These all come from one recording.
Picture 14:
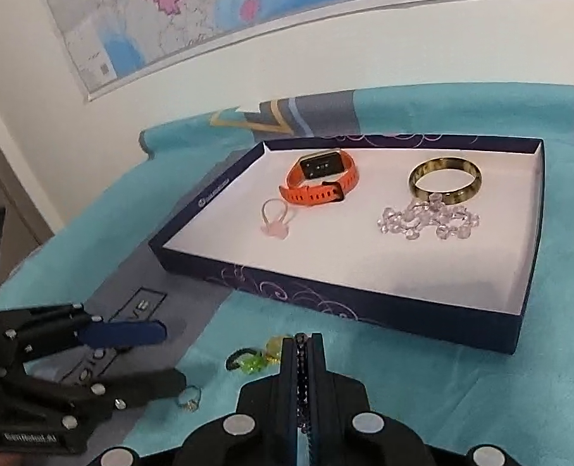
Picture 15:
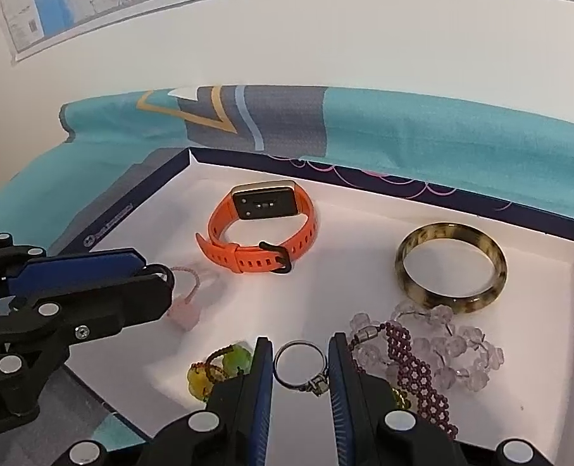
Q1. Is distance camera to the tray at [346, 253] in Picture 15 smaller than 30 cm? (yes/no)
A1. Yes.

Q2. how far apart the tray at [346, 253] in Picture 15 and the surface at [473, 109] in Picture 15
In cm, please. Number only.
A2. 15

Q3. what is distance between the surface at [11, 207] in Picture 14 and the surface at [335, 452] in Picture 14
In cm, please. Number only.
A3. 157

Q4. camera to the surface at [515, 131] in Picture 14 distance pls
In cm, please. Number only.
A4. 34

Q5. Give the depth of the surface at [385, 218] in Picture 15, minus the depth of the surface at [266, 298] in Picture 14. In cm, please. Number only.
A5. -4

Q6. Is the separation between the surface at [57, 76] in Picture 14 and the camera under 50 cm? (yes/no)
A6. No.

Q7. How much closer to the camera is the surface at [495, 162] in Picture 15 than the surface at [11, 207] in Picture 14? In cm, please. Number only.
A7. 95

